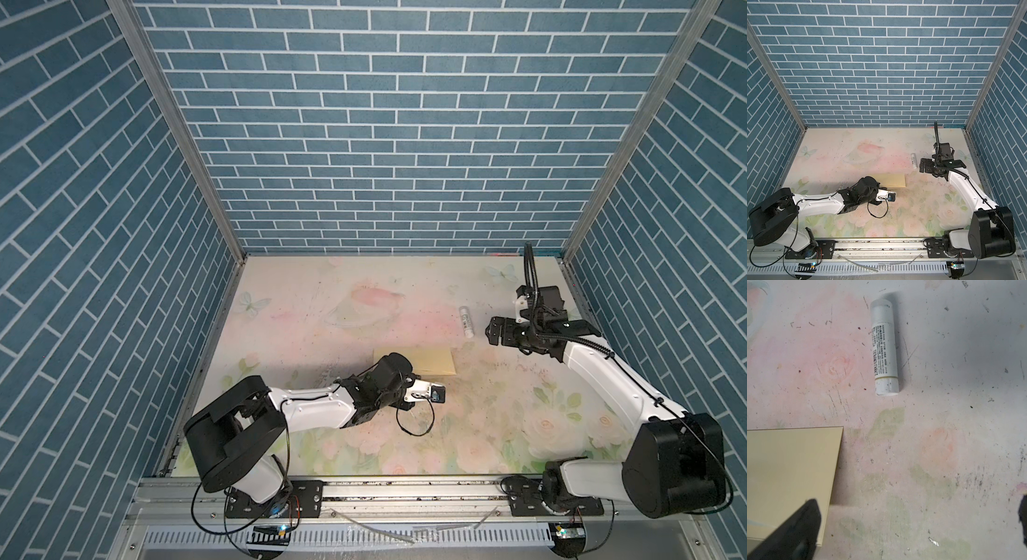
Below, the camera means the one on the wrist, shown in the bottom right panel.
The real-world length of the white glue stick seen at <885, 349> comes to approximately 3.9 inches.
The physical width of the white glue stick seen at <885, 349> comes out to 1.0 inches.
